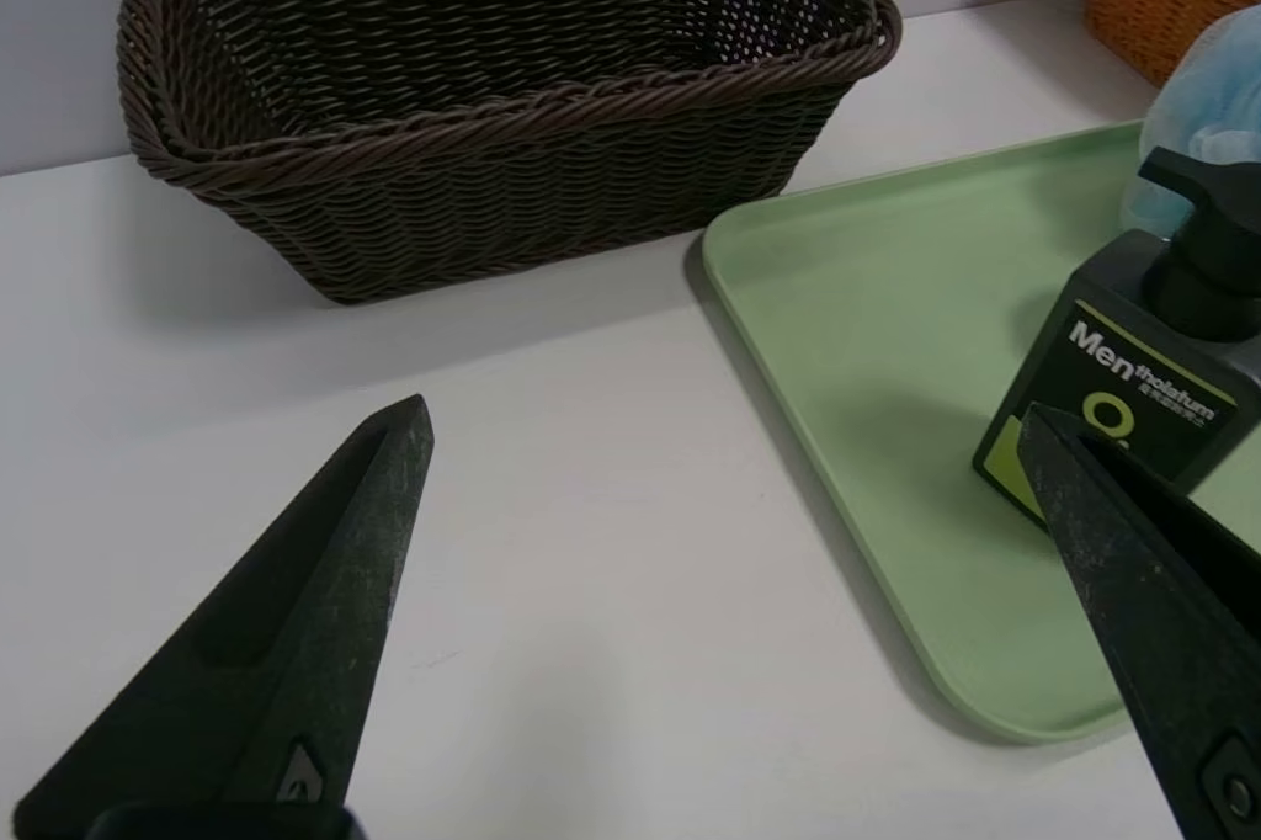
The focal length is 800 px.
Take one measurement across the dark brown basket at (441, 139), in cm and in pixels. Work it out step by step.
Actual size ≈ 26.4 cm
Opposite edges: (134, 150), (804, 150)
Apparent size = 804 - 134 = 670 px
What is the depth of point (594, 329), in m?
0.354
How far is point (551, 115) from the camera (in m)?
0.281
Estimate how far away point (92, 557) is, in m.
0.286
